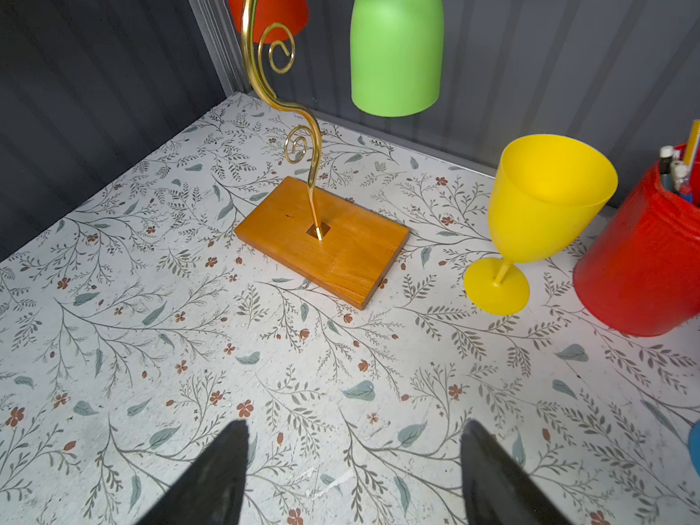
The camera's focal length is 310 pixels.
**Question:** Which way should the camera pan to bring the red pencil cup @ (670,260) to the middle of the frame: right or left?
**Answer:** Right

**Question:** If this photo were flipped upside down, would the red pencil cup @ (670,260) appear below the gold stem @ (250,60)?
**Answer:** No

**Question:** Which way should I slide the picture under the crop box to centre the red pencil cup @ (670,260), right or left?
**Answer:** Left

